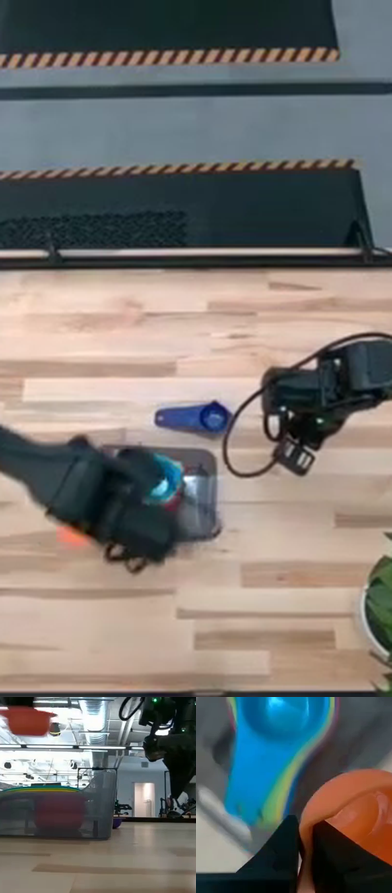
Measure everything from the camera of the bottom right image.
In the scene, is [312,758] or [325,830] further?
[312,758]

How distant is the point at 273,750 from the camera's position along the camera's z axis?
18.9 centimetres

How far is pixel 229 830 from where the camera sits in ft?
0.889

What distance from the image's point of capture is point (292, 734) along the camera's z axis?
0.638 feet

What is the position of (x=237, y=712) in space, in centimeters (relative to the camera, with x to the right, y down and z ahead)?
(-4.6, -6.7, 18.9)

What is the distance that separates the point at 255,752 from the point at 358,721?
0.377 feet

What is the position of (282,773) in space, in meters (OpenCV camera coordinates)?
(-0.010, -0.017, 0.193)

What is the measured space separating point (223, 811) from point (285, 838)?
202mm

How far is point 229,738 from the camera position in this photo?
0.817ft

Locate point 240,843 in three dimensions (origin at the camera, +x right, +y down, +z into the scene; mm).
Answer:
(-61, 55, 273)

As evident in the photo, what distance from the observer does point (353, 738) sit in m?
0.244

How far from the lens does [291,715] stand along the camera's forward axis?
0.196 meters

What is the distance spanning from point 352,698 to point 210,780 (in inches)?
6.75

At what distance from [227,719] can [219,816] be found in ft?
0.352

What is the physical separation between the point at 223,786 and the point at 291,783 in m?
0.096

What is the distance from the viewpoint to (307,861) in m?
0.095

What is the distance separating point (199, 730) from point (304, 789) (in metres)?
0.128

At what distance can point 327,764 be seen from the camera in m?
0.251

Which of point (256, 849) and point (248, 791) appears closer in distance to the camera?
point (248, 791)

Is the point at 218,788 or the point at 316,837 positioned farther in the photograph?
the point at 218,788

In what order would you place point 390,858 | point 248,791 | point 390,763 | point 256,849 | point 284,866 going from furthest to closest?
point 256,849, point 390,763, point 248,791, point 390,858, point 284,866

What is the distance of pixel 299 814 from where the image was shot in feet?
0.860

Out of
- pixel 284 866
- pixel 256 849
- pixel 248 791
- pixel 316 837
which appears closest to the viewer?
pixel 284 866
